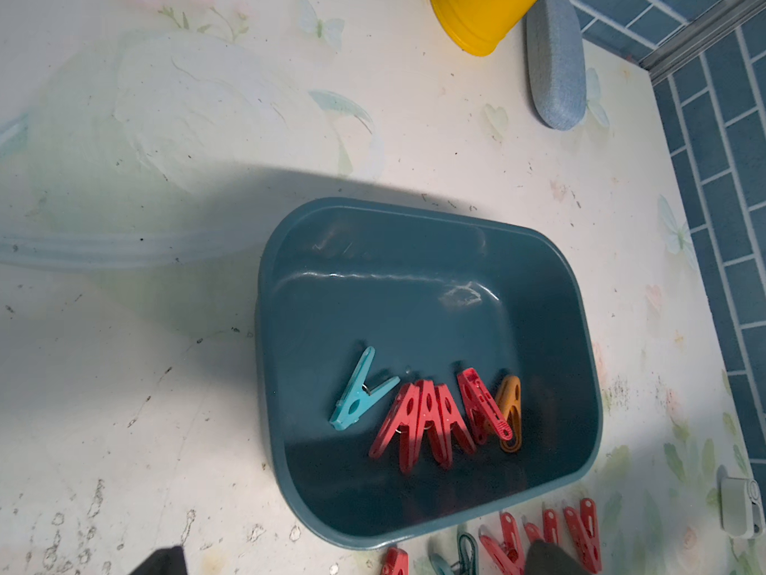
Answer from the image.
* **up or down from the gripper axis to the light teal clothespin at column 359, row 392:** Down.
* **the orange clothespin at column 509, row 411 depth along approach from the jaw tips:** 17.9 cm.
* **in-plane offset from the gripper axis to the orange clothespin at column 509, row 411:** Right: 12.3 cm / down: 9.8 cm.
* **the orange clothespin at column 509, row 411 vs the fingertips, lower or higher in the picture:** Higher.
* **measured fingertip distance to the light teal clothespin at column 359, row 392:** 14.7 cm.
